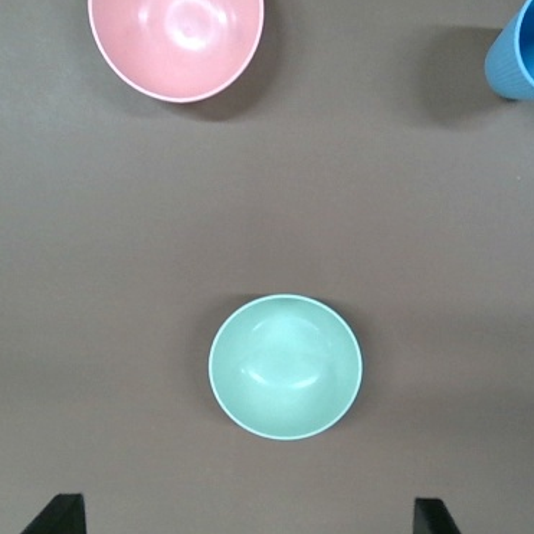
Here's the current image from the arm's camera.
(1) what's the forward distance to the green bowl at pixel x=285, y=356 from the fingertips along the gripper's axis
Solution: approximately 36.5 cm
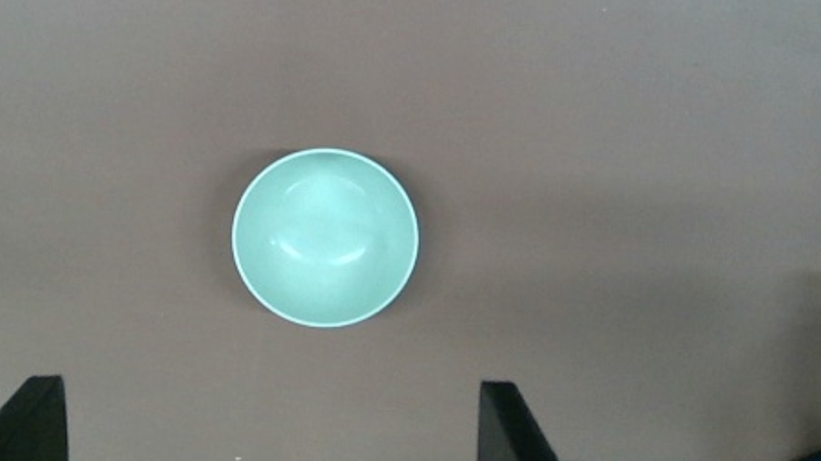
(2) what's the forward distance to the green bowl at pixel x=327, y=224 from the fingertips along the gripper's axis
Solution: approximately 38.0 cm
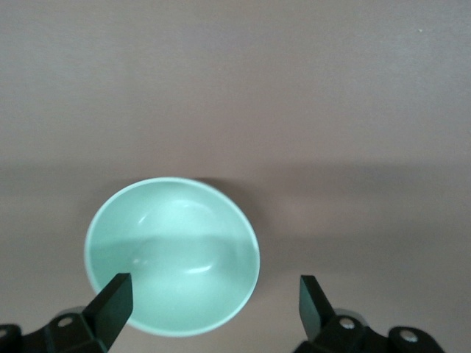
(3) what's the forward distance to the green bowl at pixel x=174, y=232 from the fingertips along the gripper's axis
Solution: approximately 9.9 cm
